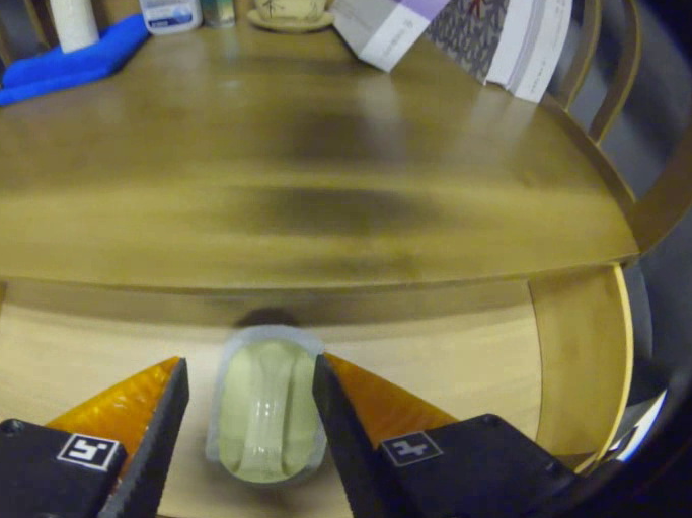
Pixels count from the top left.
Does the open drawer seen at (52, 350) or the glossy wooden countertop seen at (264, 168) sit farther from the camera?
open drawer

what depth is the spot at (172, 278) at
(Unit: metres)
0.106

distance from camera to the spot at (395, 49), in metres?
0.194

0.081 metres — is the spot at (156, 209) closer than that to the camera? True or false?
false

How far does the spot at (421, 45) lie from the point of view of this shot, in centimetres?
27.3

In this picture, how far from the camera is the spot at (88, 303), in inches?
7.6

